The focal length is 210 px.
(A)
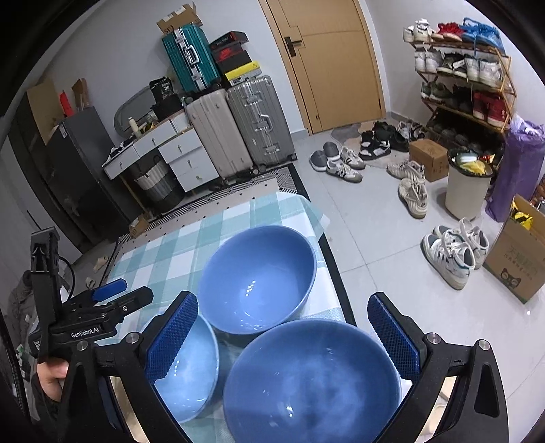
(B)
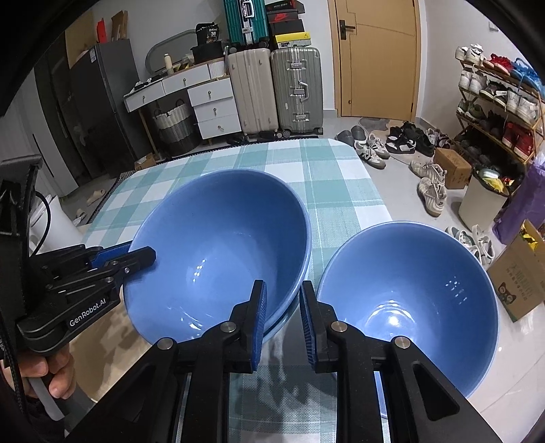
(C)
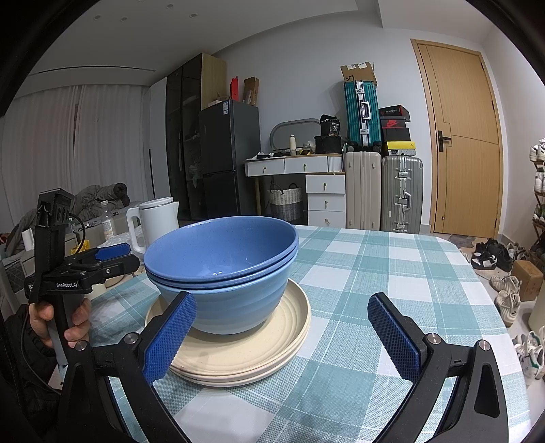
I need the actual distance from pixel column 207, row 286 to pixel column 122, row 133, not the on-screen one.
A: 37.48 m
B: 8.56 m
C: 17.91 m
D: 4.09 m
D
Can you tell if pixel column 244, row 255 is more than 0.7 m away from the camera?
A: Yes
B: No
B
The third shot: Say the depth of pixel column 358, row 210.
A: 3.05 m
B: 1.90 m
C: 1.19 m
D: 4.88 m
B
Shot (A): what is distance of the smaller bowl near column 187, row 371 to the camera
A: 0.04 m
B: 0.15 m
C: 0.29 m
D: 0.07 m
C
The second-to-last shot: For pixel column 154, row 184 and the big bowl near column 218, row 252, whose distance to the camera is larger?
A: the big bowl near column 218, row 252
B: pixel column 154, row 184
B
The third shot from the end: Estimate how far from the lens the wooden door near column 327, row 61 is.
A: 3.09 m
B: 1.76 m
B
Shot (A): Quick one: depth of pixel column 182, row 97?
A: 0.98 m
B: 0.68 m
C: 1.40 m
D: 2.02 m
C
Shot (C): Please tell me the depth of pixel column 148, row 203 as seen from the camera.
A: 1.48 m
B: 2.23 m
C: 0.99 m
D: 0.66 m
D
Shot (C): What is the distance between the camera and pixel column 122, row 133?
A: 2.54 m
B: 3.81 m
A
